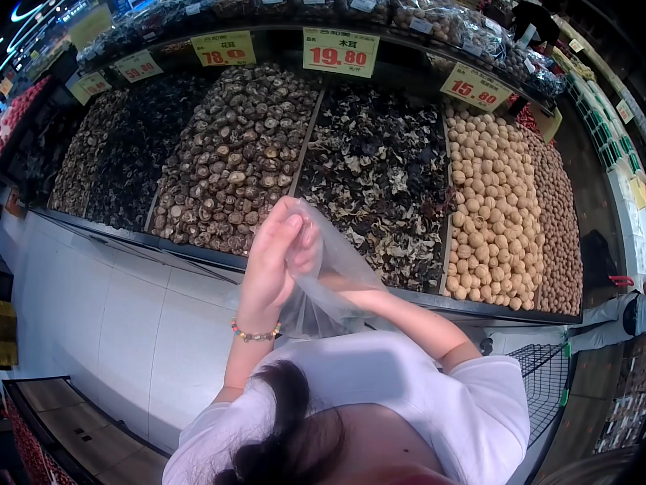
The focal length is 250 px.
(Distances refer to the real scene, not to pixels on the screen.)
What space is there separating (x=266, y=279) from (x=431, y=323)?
27.8 cm

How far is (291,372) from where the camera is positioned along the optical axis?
222mm

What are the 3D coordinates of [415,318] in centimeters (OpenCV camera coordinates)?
(14.8, 12.0, 36.3)

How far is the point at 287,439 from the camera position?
0.15 metres

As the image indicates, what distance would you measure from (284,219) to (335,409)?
0.621 ft

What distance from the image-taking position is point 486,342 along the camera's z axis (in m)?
1.17

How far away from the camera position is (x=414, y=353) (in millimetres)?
256

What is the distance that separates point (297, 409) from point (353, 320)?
23.0cm

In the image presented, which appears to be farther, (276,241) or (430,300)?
(430,300)

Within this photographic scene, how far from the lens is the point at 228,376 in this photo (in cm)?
31.8

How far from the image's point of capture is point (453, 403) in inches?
7.01

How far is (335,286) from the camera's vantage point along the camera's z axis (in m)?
0.39

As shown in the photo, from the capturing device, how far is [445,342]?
34.1 cm

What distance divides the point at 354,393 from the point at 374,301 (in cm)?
18.2

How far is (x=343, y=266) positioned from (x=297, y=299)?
0.09 meters

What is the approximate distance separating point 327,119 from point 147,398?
5.986 feet

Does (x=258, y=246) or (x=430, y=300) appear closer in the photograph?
(x=258, y=246)

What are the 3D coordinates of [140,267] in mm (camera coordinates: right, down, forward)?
(-1207, 154, 1320)

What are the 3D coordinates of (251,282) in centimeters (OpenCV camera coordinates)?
(-7.1, 4.0, 23.9)

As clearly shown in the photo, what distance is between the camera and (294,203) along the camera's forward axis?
24.6 centimetres
